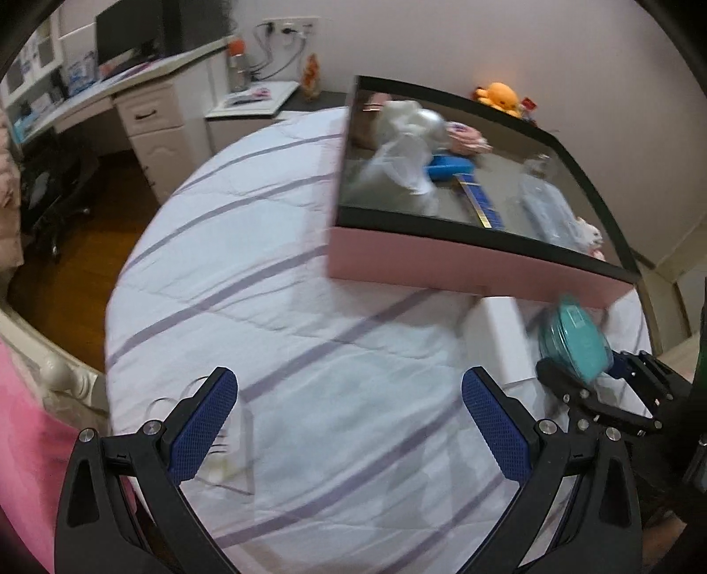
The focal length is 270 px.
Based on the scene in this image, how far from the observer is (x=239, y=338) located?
0.142 meters

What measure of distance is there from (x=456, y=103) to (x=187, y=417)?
14.41 inches

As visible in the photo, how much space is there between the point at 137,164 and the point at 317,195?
6.418 ft

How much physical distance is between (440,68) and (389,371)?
1313mm

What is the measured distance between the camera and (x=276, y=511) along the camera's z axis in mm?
99

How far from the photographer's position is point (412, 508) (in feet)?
0.343

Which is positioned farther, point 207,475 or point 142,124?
point 142,124

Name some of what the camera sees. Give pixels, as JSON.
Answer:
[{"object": "desk", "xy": [132, 88]}]

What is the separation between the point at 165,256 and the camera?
6.38 inches

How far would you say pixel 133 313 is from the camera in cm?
13.9

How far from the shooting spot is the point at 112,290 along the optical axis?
87.9 cm

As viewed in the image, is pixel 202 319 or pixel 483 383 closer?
pixel 483 383

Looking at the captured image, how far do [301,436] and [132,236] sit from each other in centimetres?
141.8

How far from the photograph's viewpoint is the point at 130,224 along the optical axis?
1.059m

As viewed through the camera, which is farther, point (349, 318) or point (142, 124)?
point (142, 124)

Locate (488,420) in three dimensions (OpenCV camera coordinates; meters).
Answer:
(0.050, 0.046, 0.079)

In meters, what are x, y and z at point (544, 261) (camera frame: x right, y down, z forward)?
(0.123, -0.018, 0.137)

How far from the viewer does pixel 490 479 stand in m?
0.113
